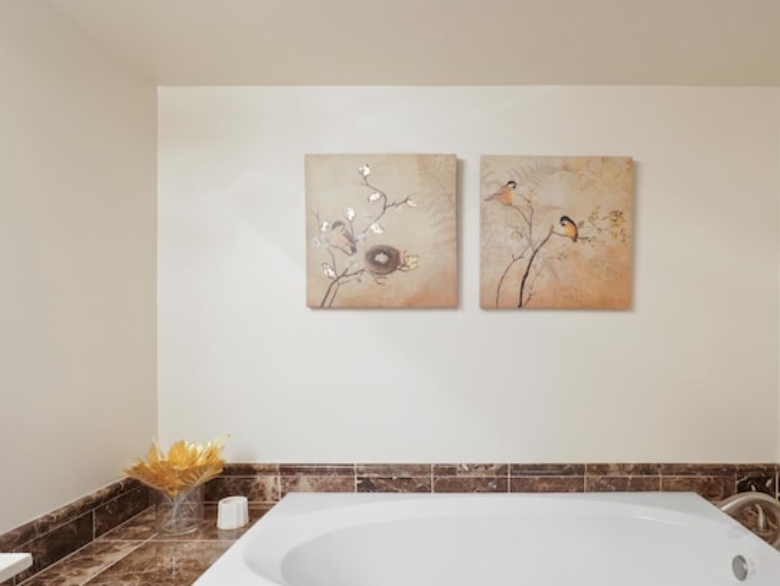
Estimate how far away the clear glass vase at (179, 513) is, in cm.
180.8
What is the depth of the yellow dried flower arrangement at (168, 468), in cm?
181.2
